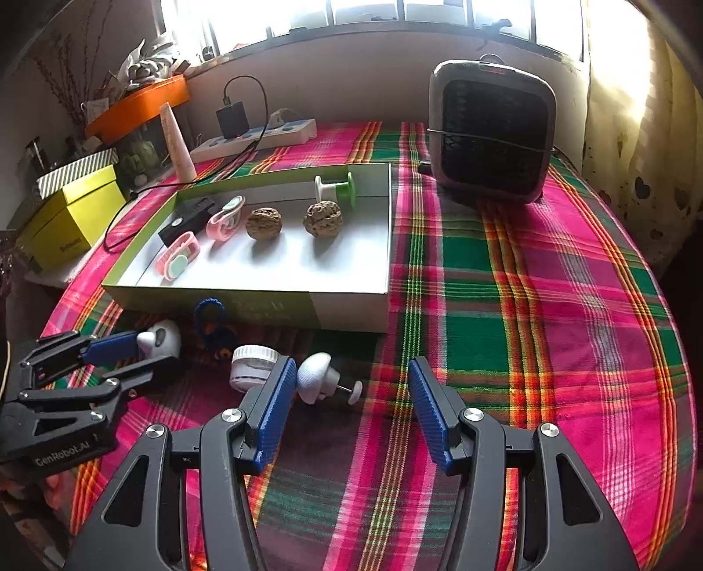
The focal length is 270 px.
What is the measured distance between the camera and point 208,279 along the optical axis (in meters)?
0.20

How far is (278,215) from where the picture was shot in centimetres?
20.7

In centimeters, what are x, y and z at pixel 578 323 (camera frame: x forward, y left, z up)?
(13.3, -15.5, -2.0)

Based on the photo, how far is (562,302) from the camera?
145 millimetres

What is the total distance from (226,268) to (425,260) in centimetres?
15.3

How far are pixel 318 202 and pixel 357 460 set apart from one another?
0.18 metres

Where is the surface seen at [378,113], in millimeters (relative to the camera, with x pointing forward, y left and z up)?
(457, -58, 368)

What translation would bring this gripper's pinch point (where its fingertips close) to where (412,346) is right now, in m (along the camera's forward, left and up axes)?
(0.014, -0.033, 0.008)

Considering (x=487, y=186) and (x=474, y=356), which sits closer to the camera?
(x=474, y=356)

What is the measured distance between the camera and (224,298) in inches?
5.59

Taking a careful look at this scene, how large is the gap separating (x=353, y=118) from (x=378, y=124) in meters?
0.09

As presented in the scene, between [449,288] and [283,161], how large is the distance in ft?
0.96

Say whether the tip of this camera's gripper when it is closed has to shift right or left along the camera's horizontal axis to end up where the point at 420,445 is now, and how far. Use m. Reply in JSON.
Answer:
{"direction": "right", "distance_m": 0.032}

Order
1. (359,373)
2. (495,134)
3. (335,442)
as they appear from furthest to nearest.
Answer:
(495,134), (359,373), (335,442)

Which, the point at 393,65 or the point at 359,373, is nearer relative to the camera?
the point at 359,373

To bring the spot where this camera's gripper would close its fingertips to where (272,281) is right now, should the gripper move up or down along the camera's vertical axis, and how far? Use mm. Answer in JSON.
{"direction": "up", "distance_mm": 46}

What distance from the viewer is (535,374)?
0.394 feet

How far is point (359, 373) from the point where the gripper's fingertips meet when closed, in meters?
0.01

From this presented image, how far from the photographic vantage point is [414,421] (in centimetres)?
11.7

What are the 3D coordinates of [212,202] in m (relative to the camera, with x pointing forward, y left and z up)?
(0.236, 0.138, 0.093)

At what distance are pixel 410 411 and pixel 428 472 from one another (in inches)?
1.28

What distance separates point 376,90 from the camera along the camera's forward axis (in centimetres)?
42.2

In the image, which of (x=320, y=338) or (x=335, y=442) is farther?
(x=320, y=338)

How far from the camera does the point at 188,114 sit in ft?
1.55

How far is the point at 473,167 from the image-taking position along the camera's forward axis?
20.3cm

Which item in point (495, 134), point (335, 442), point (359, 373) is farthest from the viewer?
point (495, 134)

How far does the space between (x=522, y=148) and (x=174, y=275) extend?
0.32 m
